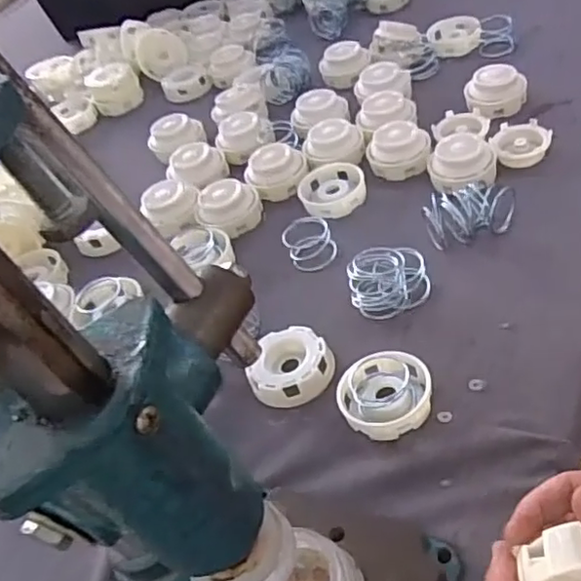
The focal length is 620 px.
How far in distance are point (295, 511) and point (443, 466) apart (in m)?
0.097

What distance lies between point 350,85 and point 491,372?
1.622 ft

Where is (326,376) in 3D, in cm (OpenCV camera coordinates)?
(2.9, 6.7, 47.0)

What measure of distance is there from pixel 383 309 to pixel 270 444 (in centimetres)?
14.2

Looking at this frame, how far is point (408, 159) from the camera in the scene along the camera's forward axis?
2.034 feet

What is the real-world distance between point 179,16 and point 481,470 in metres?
0.927

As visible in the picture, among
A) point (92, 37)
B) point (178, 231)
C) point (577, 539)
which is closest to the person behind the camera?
point (577, 539)

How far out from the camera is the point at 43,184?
6.88 inches

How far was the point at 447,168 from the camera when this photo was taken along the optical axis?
0.574m

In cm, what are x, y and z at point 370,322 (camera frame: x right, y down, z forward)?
(6.8, 2.7, 50.3)

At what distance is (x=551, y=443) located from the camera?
0.369m

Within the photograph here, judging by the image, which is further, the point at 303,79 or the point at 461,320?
the point at 303,79

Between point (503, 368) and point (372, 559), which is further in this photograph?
point (503, 368)

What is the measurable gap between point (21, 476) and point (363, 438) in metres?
0.284

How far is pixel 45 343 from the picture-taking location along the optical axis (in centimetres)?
17.2

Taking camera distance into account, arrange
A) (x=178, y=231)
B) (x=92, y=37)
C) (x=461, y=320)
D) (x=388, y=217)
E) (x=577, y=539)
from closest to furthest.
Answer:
(x=577, y=539), (x=461, y=320), (x=388, y=217), (x=178, y=231), (x=92, y=37)

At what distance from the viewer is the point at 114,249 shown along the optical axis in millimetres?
690

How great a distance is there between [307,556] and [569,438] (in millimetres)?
182

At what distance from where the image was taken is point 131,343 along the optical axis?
0.650ft

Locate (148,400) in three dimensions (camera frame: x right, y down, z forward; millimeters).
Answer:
(-39, 32, 186)

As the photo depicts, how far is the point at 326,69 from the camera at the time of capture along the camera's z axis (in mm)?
815

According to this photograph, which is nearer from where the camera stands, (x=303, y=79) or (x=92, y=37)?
(x=303, y=79)

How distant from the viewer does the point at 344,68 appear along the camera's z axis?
79.5 cm
